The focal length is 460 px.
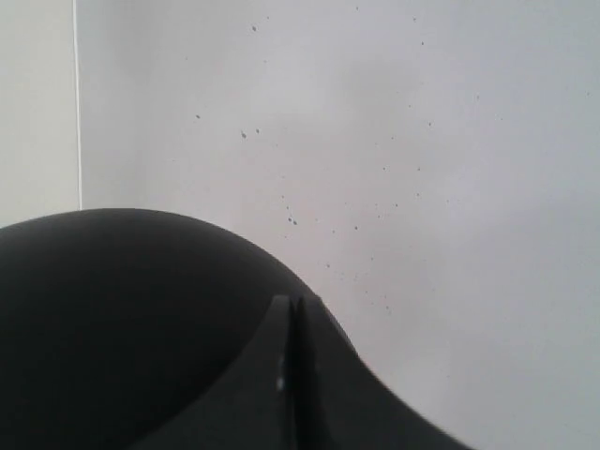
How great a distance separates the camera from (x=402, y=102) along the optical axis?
0.471 metres

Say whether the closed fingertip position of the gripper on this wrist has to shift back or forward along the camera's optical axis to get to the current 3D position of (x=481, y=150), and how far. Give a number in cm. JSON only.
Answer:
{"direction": "forward", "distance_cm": 31.5}

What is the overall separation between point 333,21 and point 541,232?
29.7 centimetres

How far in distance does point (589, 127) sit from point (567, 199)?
6.2cm

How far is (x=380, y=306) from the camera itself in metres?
0.542

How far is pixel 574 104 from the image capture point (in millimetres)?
382

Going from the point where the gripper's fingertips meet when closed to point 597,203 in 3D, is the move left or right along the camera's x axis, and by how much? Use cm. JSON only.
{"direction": "right", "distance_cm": 24.9}

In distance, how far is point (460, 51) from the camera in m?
0.426

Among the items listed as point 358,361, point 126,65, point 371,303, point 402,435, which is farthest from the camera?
point 126,65

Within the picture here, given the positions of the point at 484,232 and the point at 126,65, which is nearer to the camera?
the point at 484,232

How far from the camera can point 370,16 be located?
471 millimetres

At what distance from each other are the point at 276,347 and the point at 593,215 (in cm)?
39.4

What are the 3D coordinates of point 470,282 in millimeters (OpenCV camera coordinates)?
(174, 79, 472)

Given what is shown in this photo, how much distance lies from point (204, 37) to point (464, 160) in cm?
36.9

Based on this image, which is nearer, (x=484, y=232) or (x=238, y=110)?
(x=484, y=232)

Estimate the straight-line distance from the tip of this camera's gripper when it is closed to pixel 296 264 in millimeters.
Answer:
494

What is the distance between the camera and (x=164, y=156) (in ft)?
2.319

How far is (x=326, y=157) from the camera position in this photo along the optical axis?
1.761 ft

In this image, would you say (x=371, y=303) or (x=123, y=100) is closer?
(x=371, y=303)

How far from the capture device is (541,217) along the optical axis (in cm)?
41.7

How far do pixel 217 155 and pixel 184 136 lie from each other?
69mm

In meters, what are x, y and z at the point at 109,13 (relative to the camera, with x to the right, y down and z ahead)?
(-0.286, -0.290, 0.705)

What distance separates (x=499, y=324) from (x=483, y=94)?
226 millimetres

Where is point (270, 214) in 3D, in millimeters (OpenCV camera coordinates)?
(-37, 12, 611)

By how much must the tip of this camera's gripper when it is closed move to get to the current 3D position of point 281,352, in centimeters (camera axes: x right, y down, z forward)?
(-0.3, -0.4, -3.3)

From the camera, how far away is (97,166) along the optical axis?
822mm

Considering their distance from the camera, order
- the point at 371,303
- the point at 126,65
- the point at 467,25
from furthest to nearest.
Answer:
1. the point at 126,65
2. the point at 371,303
3. the point at 467,25
